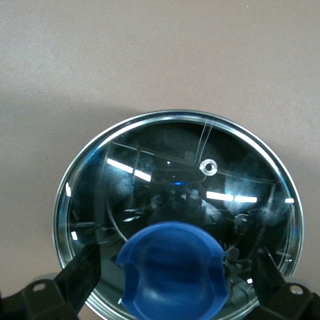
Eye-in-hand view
Report fingertip-to-blue knob at column 171, row 273 range. In millimetres, please.
29 mm
